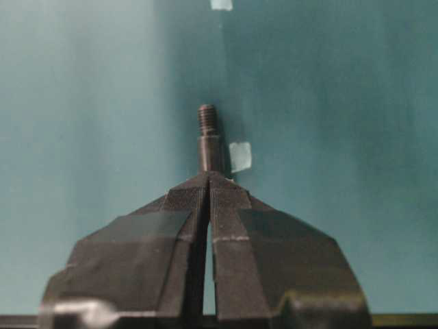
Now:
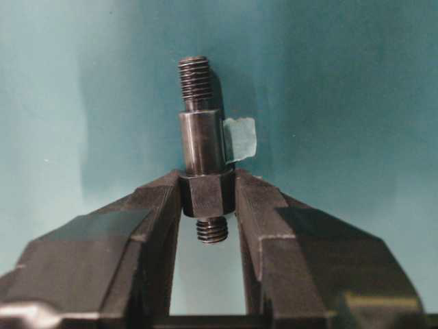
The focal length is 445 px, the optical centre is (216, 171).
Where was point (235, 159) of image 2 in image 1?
[237, 169]
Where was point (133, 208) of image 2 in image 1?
on the gripper
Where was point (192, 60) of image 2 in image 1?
[206, 106]
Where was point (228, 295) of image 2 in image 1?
hidden
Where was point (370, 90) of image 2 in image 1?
[320, 123]
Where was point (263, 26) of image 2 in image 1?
[251, 87]
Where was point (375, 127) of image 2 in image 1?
[326, 146]
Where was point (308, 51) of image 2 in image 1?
[279, 100]
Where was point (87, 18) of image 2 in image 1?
[147, 86]
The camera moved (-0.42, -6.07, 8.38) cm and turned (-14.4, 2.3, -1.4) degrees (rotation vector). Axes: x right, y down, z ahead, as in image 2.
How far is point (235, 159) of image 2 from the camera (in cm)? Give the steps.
Same point in image 1: (237, 169)
Lens distortion: small
Without the rotation = (237, 169) rotated by (14.4, -2.3, 1.4) degrees = (221, 55)
Parallax in y = 55 - 159 = -104 px
Pixels from centre = 55 - 171 = -116 px
Depth = (focal length * move down - pixels from centre * move ahead) / parallax = (445 * (-6.07) - (-116) * 8.38) / (-104) = (-2701.15 - (-972.08)) / (-104) = -1729.07 / (-104) = 16.6 cm
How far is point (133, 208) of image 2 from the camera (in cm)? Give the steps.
Same point in image 1: it moves with the camera, so can't triangulate
Estimated depth ~ 11.1 cm
